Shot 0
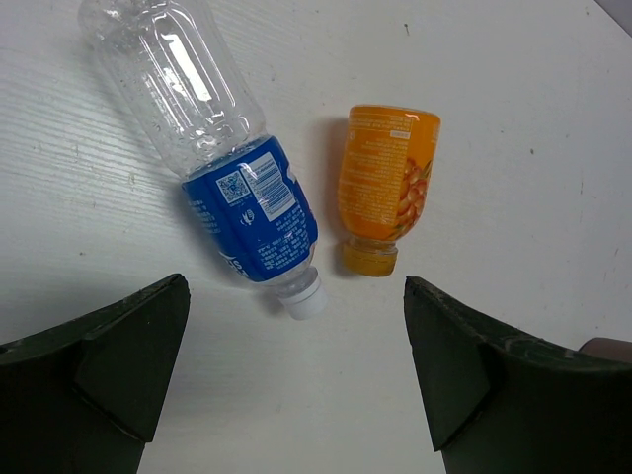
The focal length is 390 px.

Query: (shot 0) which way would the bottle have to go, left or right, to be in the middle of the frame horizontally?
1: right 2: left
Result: 1
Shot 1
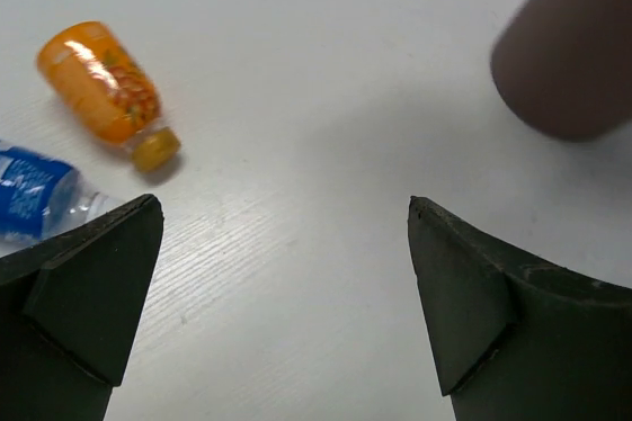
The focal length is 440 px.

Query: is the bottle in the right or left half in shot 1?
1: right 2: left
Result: 2
